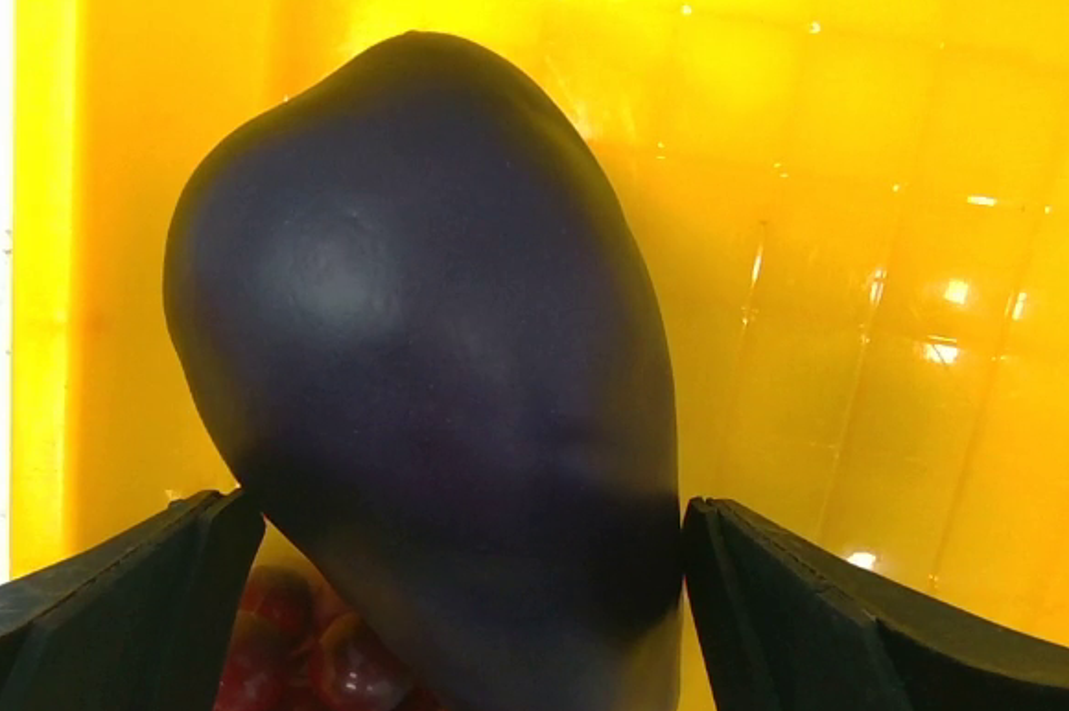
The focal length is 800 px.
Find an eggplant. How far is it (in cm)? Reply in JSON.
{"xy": [417, 326], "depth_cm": 10.0}
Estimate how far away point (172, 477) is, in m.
0.149
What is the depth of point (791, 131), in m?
0.161
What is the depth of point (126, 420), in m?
0.131
